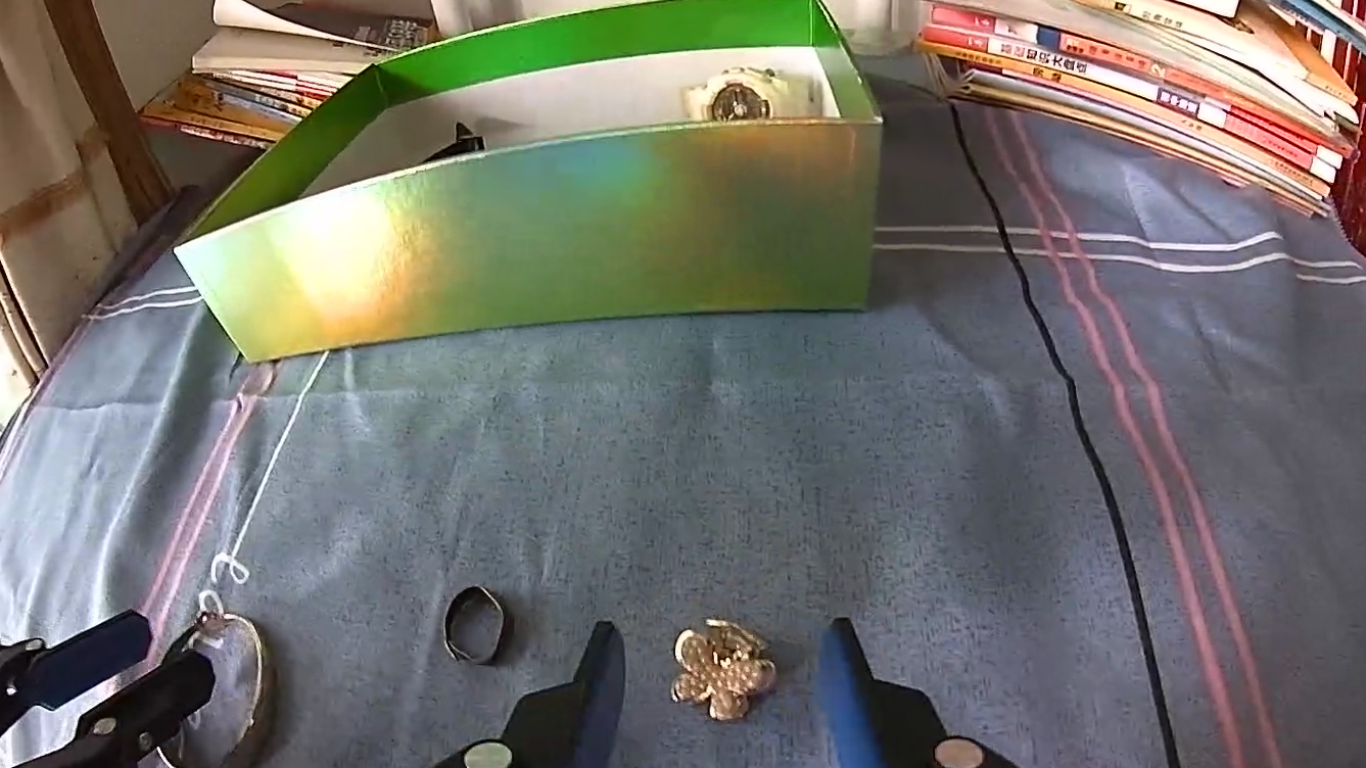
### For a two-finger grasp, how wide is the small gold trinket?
Just about 0.9 inches.

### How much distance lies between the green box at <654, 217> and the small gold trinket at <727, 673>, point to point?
About 5.2 inches, straight-line.

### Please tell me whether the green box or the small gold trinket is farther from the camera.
The green box is the farther one.

